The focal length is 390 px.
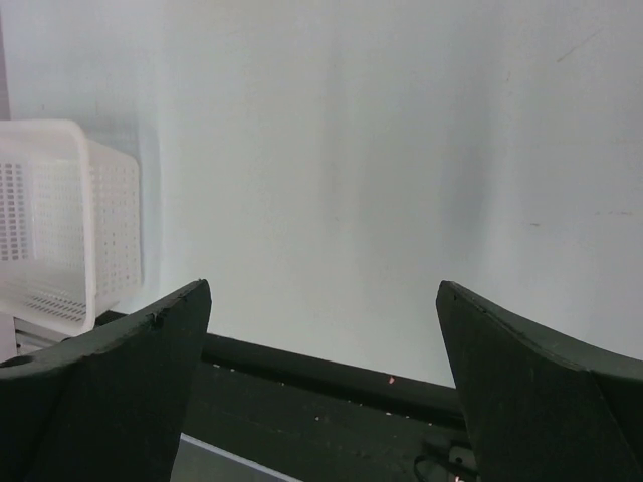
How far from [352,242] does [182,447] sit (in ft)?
1.371

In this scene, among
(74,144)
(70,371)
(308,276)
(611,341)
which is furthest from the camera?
(74,144)

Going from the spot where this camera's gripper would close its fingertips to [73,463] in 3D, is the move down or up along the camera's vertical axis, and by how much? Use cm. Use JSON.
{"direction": "down", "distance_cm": 2.5}

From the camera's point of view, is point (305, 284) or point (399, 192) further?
point (305, 284)

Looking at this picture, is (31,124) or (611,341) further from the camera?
(31,124)

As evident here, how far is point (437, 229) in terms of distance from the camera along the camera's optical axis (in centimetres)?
38.0

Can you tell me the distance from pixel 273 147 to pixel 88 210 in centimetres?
22.4

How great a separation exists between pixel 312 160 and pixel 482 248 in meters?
0.199

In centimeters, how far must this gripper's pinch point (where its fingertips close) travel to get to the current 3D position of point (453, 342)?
5.4

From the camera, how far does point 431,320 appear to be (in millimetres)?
391

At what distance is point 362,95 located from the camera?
0.396 metres

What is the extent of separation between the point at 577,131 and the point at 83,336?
37.3 cm

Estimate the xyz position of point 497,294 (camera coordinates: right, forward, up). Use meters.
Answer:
(0.170, 0.362, -0.050)

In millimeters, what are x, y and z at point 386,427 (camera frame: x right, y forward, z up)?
(75, 419, -202)

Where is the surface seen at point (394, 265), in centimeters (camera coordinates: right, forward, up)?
(7.9, 40.3, -2.4)

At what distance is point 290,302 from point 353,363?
10.0 cm

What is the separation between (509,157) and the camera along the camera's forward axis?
1.126 ft

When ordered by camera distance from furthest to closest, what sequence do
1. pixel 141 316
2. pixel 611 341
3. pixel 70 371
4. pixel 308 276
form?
1. pixel 308 276
2. pixel 611 341
3. pixel 141 316
4. pixel 70 371

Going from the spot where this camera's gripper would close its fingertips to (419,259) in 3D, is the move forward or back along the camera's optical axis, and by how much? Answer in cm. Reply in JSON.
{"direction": "forward", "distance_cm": 24.1}

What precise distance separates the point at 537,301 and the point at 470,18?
262 mm

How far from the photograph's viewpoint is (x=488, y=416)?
0.102 meters

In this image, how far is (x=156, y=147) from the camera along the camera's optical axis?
1.749 ft

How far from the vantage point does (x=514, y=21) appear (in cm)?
32.8

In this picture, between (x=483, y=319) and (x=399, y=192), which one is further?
(x=399, y=192)

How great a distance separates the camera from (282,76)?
0.433 m

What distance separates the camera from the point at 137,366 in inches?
3.66

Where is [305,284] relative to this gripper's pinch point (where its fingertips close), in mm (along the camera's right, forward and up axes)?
(-13, 302, -32)
